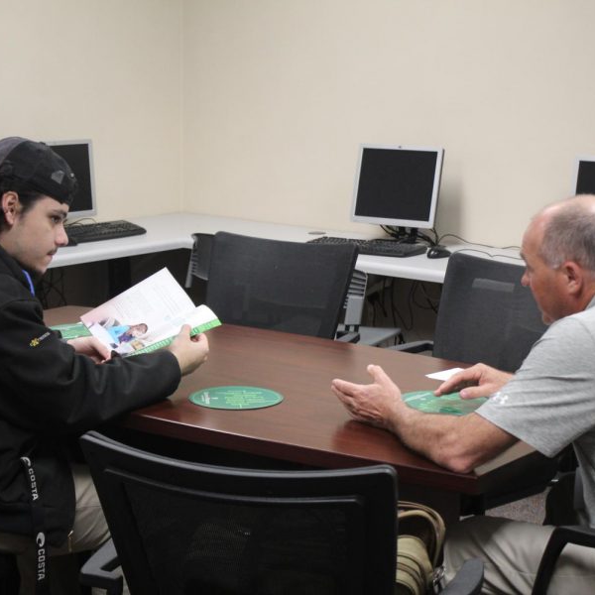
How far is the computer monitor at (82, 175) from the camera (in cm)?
451.6
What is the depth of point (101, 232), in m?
4.420
